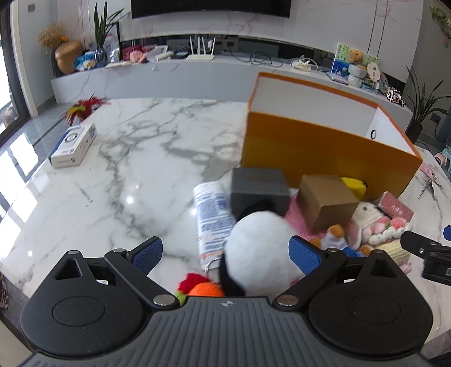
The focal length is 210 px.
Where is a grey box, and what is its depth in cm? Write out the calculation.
Location: (252, 185)
Opposite edges: (231, 193), (288, 190)
Apparent span = √((288 - 231)² + (193 - 190)²) = 57 px
Actual span ≈ 7.0 cm
Distance = focal length · actual span / apparent span = 210 · 7.0 / 57 = 25.8 cm
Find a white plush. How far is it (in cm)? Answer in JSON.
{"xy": [260, 264], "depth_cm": 17.3}
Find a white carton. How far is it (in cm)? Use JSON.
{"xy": [69, 150], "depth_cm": 32.2}
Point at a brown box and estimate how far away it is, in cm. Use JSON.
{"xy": [326, 201], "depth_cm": 21.6}
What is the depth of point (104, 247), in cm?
23.5
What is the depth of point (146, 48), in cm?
140.1
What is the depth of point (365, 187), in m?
0.268
